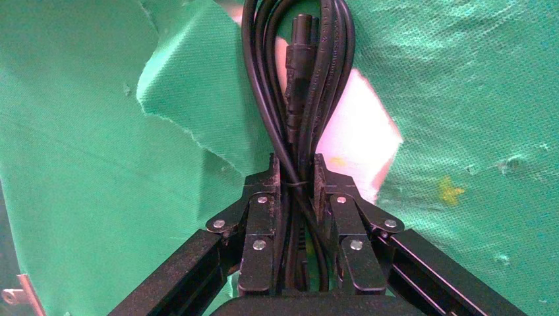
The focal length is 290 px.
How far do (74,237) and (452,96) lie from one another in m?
0.36

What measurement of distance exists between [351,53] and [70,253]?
1.168 ft

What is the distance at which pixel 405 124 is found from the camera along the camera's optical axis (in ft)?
0.49

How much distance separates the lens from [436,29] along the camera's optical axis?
130 millimetres

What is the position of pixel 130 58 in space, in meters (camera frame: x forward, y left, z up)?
(0.195, 0.103, 0.070)

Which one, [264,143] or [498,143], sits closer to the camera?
[498,143]

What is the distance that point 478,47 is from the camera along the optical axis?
127 mm

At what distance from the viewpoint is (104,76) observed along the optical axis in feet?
0.69

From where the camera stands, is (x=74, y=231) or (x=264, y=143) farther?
(x=74, y=231)

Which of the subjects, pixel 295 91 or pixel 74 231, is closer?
pixel 295 91

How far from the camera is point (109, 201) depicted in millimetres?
261

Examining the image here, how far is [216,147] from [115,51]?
0.10 metres

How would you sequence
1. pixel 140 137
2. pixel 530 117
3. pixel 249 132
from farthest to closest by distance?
pixel 140 137
pixel 249 132
pixel 530 117

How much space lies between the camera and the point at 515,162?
13.8cm

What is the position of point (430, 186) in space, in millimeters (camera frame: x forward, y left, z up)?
(154, -81, -14)

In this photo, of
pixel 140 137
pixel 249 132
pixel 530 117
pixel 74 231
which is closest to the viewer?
pixel 530 117

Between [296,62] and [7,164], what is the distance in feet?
1.10

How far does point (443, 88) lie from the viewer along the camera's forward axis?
0.449 ft

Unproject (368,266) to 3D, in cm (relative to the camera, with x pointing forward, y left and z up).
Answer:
(8.6, -2.7, -3.2)

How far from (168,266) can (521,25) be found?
0.17 m

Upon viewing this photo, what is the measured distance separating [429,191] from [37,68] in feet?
0.99

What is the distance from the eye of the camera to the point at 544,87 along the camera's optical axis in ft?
0.41

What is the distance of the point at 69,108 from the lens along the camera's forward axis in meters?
0.23
